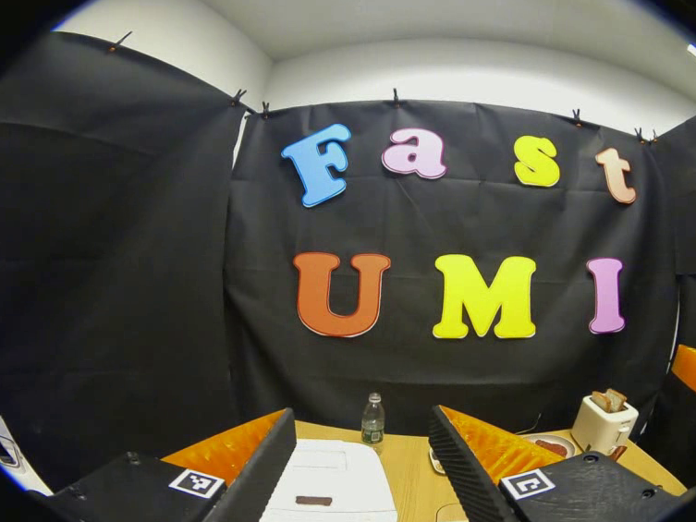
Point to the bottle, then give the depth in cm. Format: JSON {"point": [372, 420], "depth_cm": 66.0}
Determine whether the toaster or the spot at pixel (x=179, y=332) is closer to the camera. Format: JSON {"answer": "toaster"}
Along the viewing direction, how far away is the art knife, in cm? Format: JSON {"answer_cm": null}
